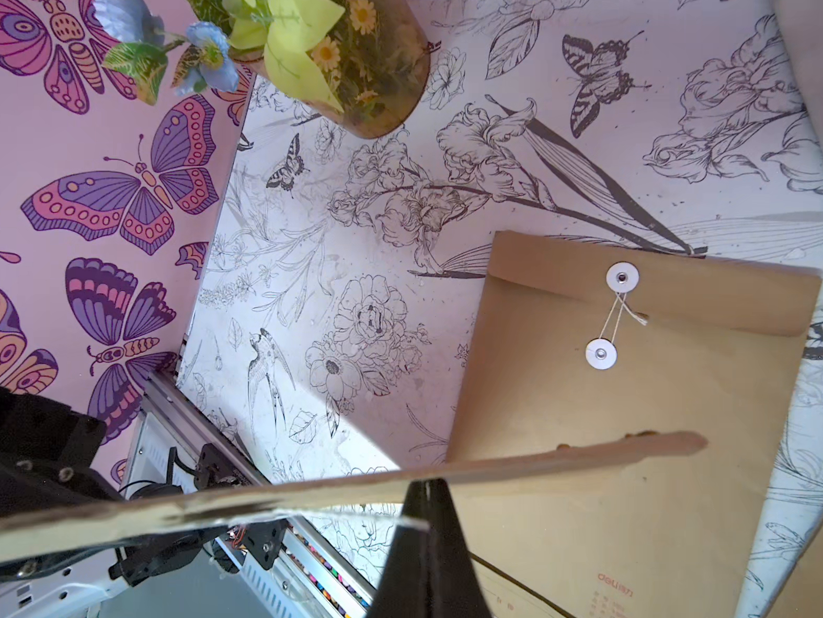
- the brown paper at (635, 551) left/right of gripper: Right
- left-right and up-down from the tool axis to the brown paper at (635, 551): 6.7 inches to the right, then 8.3 inches down
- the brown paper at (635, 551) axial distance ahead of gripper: 4.4 inches
